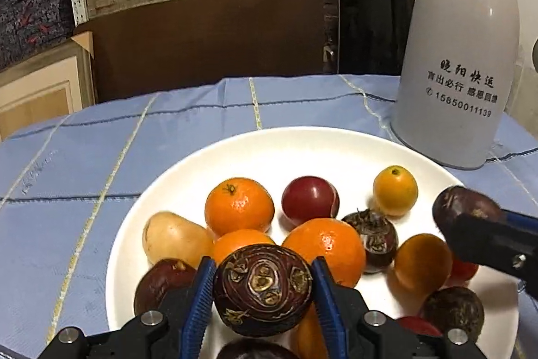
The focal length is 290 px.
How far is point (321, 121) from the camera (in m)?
0.34
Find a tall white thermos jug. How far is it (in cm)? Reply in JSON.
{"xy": [463, 38], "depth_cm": 19.0}
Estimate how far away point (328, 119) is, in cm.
33.9
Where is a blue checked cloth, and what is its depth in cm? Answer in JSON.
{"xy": [21, 239], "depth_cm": 19.6}
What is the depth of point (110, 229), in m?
0.21
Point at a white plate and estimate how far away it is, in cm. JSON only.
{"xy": [301, 149], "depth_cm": 24.9}
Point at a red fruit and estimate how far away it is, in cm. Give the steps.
Pixel: (308, 197)
Endpoints: (281, 205), (337, 192)
Size in the image = sqrt((337 - 281)^2 + (205 - 192)^2) = 57 px
Real size: about 3.7 cm
Depth = focal length * real size / size in the image = 290 * 3.7 / 57 = 18.8 cm
